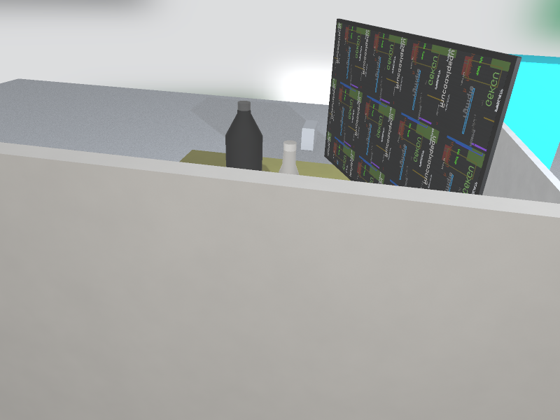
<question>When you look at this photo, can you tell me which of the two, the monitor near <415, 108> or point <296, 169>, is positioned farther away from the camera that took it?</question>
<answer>It's point <296, 169>.</answer>
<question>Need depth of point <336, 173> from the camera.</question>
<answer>Roughly 142.9 centimeters.</answer>
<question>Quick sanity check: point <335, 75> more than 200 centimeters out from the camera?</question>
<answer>No</answer>
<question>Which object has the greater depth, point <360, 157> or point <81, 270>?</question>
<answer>Point <360, 157> is deeper.</answer>
